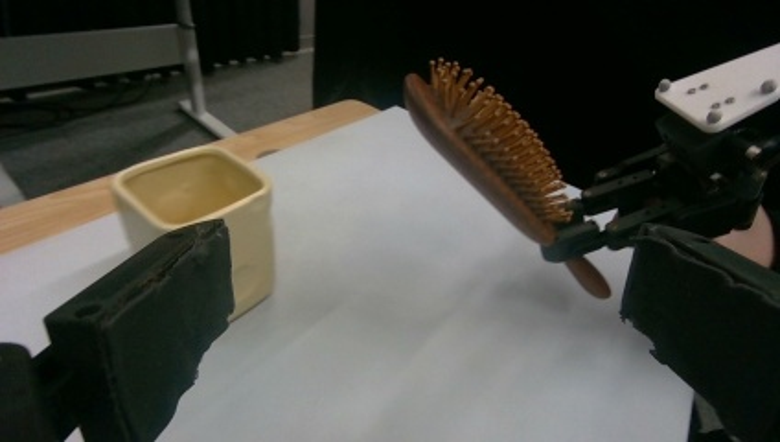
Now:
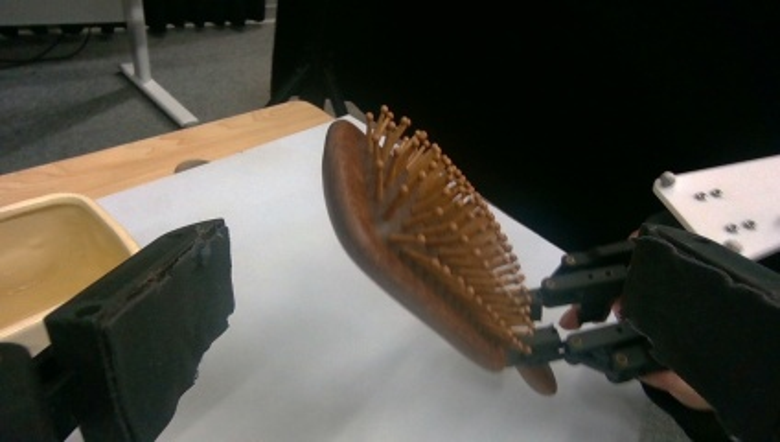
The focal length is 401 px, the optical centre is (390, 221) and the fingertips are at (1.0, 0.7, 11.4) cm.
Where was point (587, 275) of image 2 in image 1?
[617, 182]
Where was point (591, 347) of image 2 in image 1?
[626, 228]
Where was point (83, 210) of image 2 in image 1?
[221, 159]
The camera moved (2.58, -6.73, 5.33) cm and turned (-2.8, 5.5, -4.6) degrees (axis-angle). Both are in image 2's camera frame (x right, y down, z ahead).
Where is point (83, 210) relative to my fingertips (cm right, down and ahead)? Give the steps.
Same point in image 1: (221, 159)
Lens distortion: small
Corrected for the turn = (221, 159) rotated by (2.8, -5.5, 4.6) degrees = (178, 120)
Parallax in x = 178 - 83 = 95 px
Pixels from centre = 178 - 390 = -212 px
Depth = (focal length * move right - pixels from centre * move ahead) / parallax = (401 * 2.58 - (-212) * 5.33) / 95 = (1034.58 - (-1129.96)) / 95 = 2164.54 / 95 = 22.8 cm
Right of the camera: about -17.7 cm
Down from the camera: about -0.6 cm
From the fingertips = (right, down, depth) - fingertips = (-17.7, -0.6, 22.8) - (1.0, 0.7, 11.4) = (-18.7, -1.3, 11.4) cm
Is that point where the fingertips would close? no
